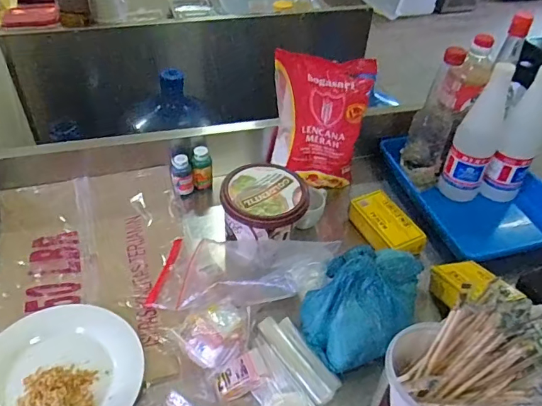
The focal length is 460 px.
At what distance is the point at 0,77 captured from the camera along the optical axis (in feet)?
3.27

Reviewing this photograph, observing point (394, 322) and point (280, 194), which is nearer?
point (394, 322)

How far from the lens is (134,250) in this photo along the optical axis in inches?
27.81

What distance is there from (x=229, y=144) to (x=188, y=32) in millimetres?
400

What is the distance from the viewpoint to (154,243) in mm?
721

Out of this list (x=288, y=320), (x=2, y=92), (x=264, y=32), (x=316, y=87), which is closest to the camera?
(x=288, y=320)

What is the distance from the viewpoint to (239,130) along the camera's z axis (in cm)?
118.6

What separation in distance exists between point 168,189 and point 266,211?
0.24 metres

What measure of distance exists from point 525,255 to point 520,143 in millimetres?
209

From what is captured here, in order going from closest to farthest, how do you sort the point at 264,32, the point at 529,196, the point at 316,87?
1. the point at 316,87
2. the point at 529,196
3. the point at 264,32

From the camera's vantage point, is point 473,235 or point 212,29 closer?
point 473,235

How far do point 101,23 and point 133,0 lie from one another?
92.1 centimetres

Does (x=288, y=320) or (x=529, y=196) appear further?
(x=529, y=196)

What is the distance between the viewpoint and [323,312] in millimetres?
575

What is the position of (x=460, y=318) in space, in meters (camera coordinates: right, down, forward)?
(0.189, 0.115, 0.459)

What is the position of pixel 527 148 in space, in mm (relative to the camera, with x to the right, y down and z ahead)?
(423, -90, 757)

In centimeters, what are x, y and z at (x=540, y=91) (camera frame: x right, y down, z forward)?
(40.5, -16.8, 69.0)

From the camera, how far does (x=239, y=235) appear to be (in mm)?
646

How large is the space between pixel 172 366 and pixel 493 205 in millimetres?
640

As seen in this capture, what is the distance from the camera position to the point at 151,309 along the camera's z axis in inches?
25.09

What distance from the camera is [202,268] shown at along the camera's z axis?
0.67 metres

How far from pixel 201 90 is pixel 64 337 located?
999 millimetres

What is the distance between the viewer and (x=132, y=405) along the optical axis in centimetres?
53.9
